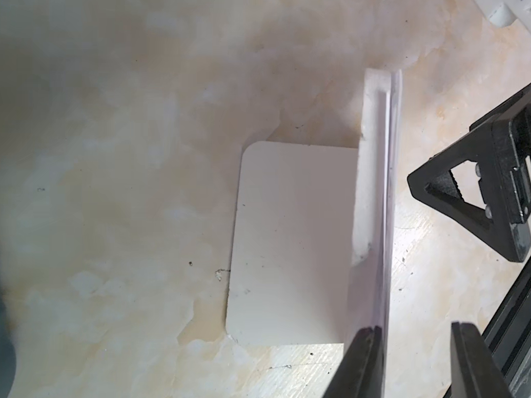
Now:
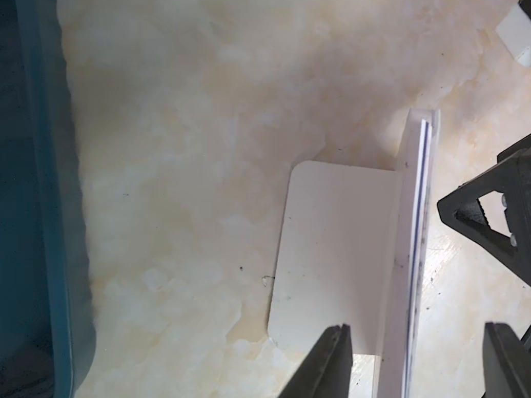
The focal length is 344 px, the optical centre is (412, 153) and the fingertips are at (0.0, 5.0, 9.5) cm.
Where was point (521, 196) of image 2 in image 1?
[495, 165]
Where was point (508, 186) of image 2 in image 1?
[482, 155]
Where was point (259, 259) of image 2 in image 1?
[211, 252]
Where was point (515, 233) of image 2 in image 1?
[490, 204]
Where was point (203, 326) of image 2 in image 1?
[150, 330]
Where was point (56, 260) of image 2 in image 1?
out of view
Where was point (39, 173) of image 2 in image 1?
out of view
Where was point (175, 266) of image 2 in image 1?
[111, 266]
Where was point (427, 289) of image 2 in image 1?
[399, 270]
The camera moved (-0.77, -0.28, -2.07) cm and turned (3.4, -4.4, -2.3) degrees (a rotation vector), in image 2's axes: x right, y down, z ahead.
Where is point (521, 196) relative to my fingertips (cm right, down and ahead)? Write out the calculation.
Match in image 1: (495, 165)
Lens distortion: small
Without the rotation = (495, 165) rotated by (-3.4, 4.4, 2.3) degrees = (523, 190)
Shift in y = 190 − 196 = -6 px, too small to triangulate
Estimated depth ≈ 17.4 cm
Right of the camera = (x − centre x) × depth / focal length = (521 − 412) × 17.4 / 344 = 5.5 cm
Down from the camera = (y − centre y) × depth / focal length = (196 − 153) × 17.4 / 344 = 2.2 cm
Offset = (right, down, depth) − fingertips = (5.5, 2.2, 17.4) − (0.0, 5.0, 9.5) = (5.5, -2.8, 7.9) cm
Would the fingertips close on that exact spot? no
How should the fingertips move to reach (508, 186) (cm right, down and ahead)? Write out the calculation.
Match in image 1: (482, 155)
Lens distortion: small
Without the rotation = (482, 155) rotated by (-3.4, 4.4, 2.3) degrees = (510, 179)
Shift in y = 179 − 186 = -7 px, too small to triangulate
Estimated depth ≈ 17.9 cm
Right of the camera = (x − centre x) × depth / focal length = (508 − 412) × 17.9 / 344 = 5.0 cm
Down from the camera = (y − centre y) × depth / focal length = (186 − 153) × 17.9 / 344 = 1.7 cm
Offset = (right, down, depth) − fingertips = (5.0, 1.7, 17.9) − (0.0, 5.0, 9.5) = (5.0, -3.3, 8.4) cm
Would the fingertips close on that exact spot? no
